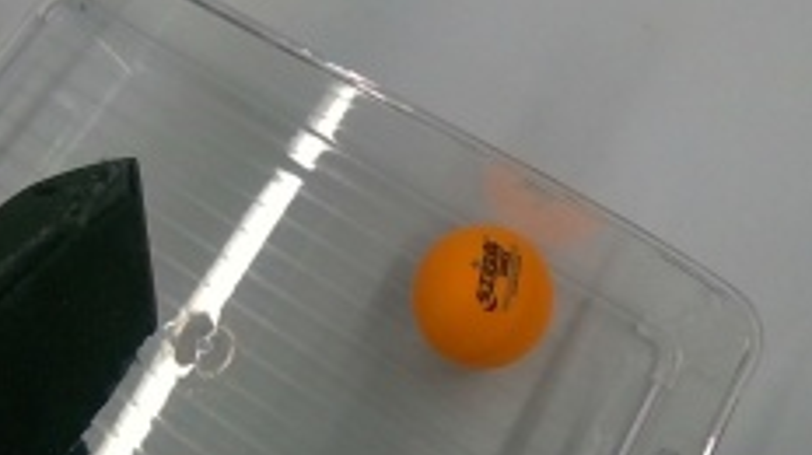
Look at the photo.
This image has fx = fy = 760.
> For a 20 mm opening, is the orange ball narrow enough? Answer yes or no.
No
